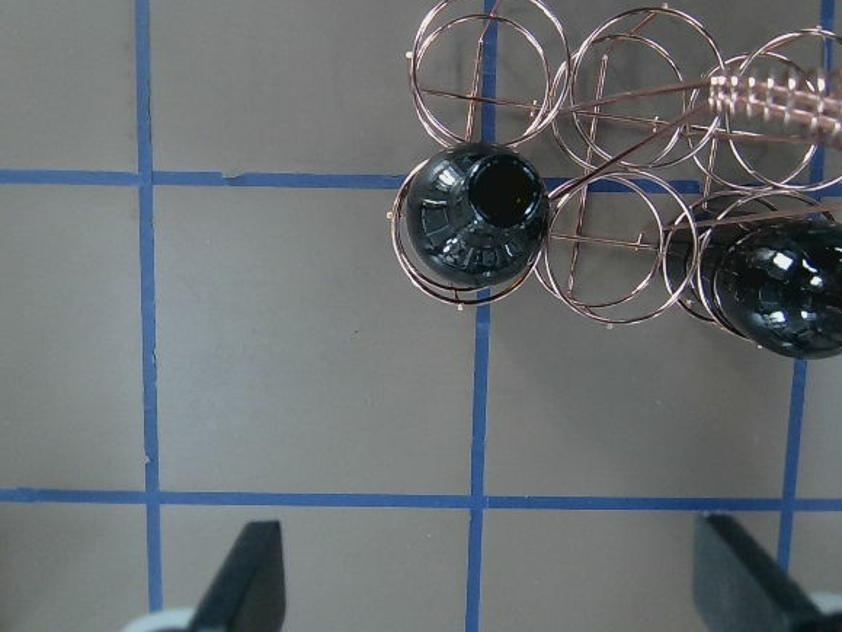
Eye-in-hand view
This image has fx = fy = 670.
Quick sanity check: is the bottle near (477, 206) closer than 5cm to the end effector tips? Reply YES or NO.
NO
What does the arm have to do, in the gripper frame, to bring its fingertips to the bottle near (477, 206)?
0.3cm right, 7.8cm up, 8.0cm forward
